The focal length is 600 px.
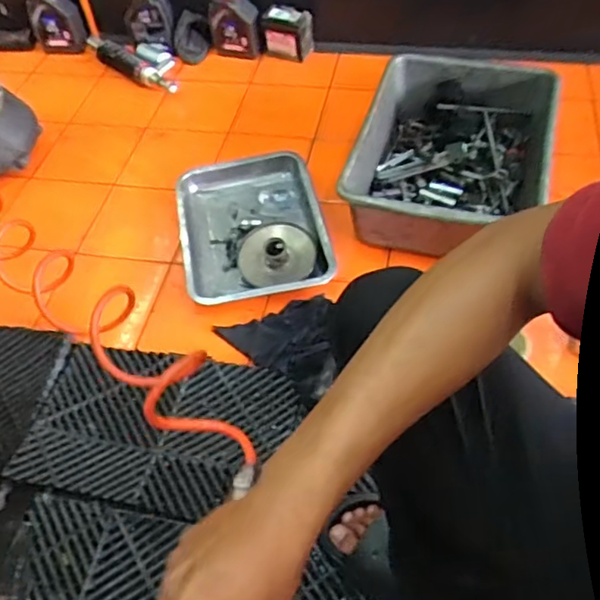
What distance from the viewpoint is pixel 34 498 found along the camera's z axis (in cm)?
85.9

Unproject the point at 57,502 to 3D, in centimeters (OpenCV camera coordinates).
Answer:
(-34.5, 28.8, 85.6)

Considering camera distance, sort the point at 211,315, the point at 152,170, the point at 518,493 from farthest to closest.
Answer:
1. the point at 152,170
2. the point at 211,315
3. the point at 518,493

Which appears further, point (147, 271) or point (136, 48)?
point (136, 48)

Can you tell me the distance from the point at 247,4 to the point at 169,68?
0.25 metres

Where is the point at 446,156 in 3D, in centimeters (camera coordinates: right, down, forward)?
(29.1, -28.5, 119.6)

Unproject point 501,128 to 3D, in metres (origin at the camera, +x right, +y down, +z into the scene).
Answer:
(0.427, -0.365, 1.282)

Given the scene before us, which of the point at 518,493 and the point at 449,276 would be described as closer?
the point at 449,276

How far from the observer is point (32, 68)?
1.62 metres

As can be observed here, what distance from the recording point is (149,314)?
1079 millimetres

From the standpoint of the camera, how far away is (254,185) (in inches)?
48.58

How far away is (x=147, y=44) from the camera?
5.102ft

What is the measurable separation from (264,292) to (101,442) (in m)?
0.35

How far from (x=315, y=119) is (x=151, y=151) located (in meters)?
0.39

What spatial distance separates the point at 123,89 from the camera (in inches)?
61.02

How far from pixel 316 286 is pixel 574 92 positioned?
2.700ft

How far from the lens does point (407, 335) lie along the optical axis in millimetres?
409

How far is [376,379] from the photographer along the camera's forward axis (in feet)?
1.31

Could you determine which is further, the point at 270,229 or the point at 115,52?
the point at 115,52

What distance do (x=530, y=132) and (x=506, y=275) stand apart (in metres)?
0.97

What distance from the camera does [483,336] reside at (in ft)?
1.35

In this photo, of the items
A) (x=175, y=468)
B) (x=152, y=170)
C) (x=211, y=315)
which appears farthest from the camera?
(x=152, y=170)

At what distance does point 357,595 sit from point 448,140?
85.5cm
